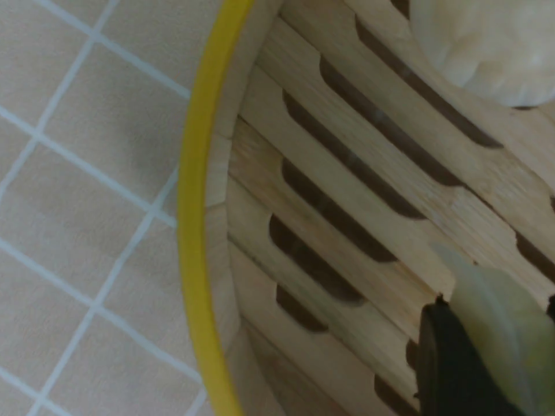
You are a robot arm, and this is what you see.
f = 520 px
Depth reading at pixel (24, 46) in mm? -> 187 millimeters
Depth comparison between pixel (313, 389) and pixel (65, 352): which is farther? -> Pixel (65, 352)
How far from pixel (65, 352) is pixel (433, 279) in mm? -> 132 millimeters
